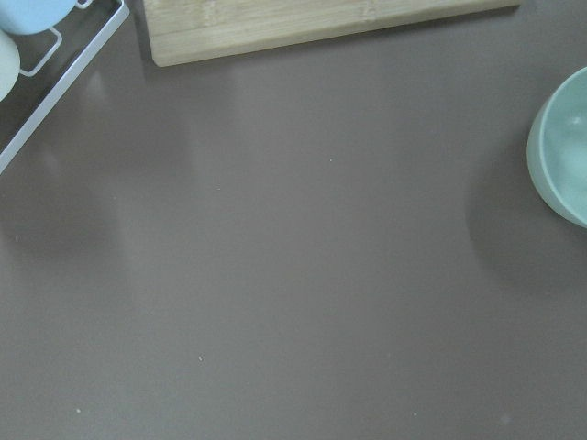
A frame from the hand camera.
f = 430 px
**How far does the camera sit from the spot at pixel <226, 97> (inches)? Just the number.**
14.7

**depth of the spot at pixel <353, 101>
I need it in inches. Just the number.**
14.8

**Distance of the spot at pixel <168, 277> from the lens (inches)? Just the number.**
14.3

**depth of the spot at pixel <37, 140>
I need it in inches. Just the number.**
14.5

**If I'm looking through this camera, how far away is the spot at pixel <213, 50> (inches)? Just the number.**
14.2

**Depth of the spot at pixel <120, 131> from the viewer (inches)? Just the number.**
14.6

